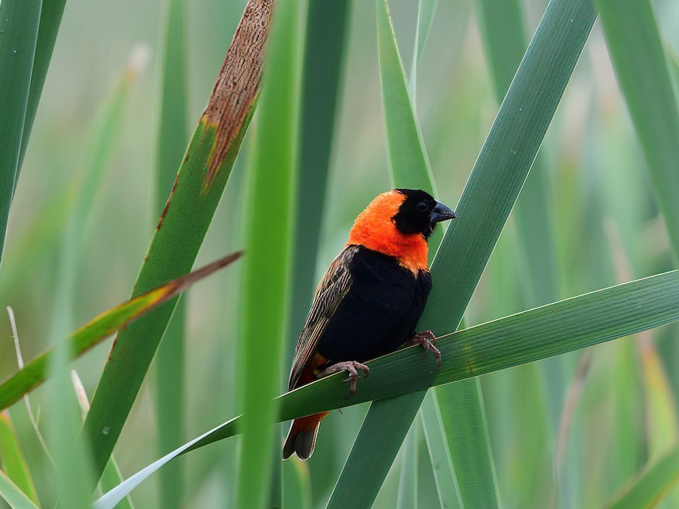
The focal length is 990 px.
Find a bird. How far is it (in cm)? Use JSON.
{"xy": [367, 299], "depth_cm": 39.0}
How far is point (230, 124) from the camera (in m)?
0.28
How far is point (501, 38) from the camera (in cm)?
31.1
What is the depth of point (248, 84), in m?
0.29
